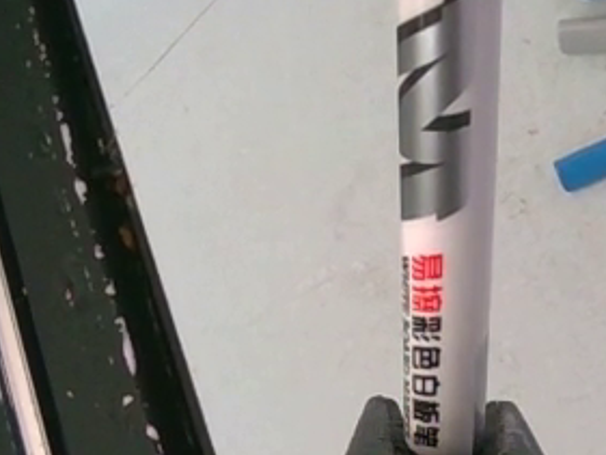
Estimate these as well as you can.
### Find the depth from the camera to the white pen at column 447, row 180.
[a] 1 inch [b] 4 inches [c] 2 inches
[b]

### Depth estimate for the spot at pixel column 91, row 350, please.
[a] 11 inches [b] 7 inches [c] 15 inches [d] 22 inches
[c]

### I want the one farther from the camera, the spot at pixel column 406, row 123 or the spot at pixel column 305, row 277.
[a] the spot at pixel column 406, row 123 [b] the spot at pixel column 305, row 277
[b]

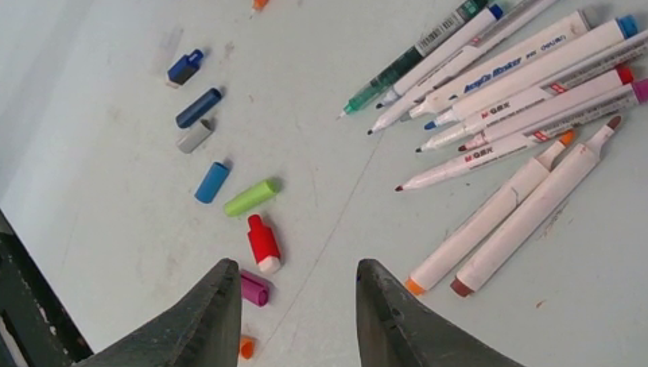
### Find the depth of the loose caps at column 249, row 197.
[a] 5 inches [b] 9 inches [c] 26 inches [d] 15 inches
[d]

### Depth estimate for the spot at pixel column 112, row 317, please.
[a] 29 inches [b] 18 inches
[b]

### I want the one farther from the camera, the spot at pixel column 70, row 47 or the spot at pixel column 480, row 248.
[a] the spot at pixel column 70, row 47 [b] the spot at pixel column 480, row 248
[a]

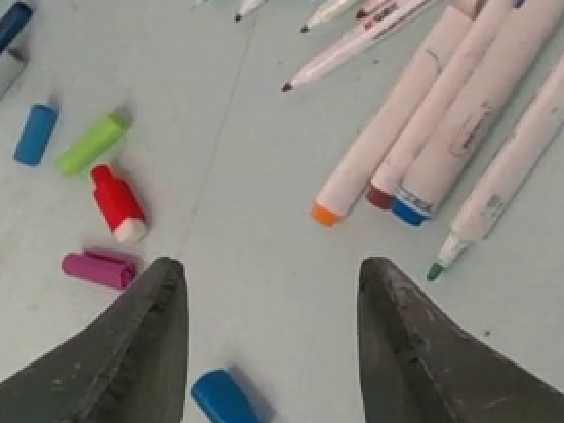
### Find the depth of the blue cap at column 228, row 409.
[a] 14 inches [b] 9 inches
[a]

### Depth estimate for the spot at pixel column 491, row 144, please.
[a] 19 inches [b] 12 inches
[b]

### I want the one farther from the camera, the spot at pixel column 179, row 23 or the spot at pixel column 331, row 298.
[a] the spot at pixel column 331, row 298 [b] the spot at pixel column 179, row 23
[b]

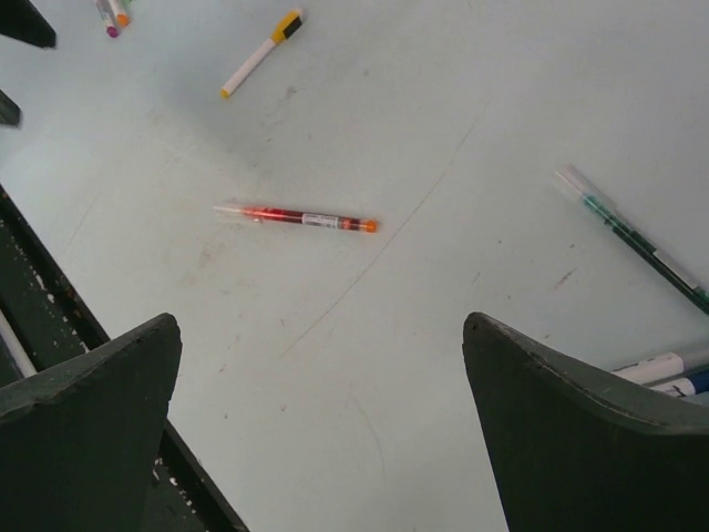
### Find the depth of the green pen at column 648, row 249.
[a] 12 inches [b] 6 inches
[a]

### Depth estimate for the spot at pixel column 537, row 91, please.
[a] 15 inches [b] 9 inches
[a]

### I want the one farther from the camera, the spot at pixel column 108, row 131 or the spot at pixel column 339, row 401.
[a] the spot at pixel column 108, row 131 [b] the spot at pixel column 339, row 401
[a]

